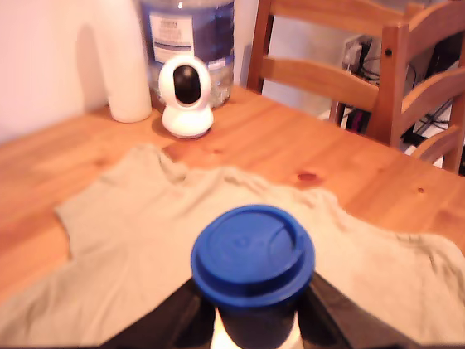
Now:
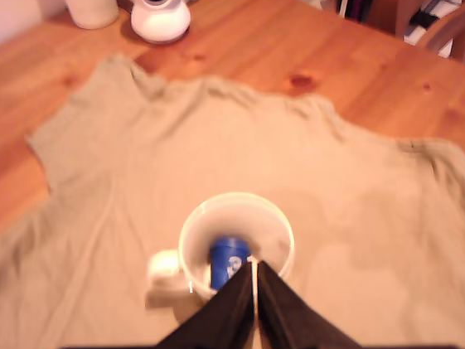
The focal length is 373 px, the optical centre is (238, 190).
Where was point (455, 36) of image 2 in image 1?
[445, 152]
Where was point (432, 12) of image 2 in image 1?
[423, 134]
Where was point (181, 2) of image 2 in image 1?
[207, 106]
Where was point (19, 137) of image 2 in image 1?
[49, 206]
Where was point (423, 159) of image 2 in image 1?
[421, 252]
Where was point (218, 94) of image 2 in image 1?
[233, 181]
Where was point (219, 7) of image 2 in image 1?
[237, 113]
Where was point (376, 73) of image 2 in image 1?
[375, 175]
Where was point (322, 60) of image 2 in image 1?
[327, 161]
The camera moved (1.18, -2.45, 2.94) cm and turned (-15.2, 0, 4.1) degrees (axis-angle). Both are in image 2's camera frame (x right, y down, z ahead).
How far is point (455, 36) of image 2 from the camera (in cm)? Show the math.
Same point in image 1: (445, 152)
Lens distortion: small
With the camera's turn undone = (445, 152) rotated by (15.2, 0, -4.1) degrees = (453, 30)
Shift in y = 30 − 36 = -6 px, too small to triangulate
Estimated depth ≈ 75.3 cm
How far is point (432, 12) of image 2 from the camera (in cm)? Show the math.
Same point in image 1: (423, 134)
Lens distortion: small
With the camera's turn undone = (423, 134) rotated by (15.2, 0, -4.1) degrees = (430, 11)
Shift in x = 430 − 432 = -2 px, too small to triangulate
Estimated depth ≈ 113.3 cm
